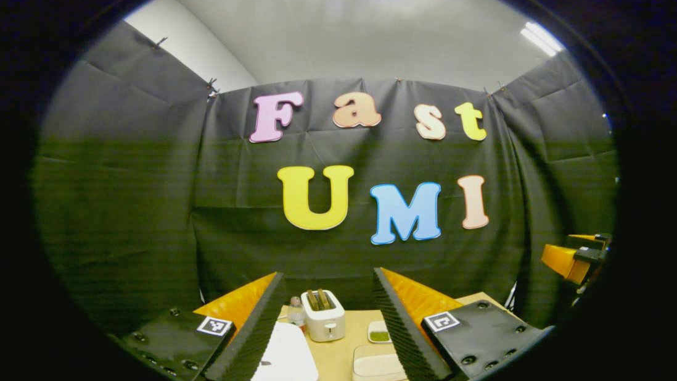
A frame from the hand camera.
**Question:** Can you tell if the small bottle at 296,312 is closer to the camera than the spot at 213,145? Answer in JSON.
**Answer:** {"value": true}

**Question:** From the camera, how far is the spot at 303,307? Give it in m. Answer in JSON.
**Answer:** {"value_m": 0.601}

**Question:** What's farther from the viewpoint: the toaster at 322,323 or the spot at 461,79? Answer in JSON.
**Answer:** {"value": "spot at 461,79"}

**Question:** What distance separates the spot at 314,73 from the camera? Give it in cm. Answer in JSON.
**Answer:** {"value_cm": 225.7}

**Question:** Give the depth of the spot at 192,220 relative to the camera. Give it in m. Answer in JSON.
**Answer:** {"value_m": 0.885}

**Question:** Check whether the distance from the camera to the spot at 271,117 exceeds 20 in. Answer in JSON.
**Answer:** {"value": true}

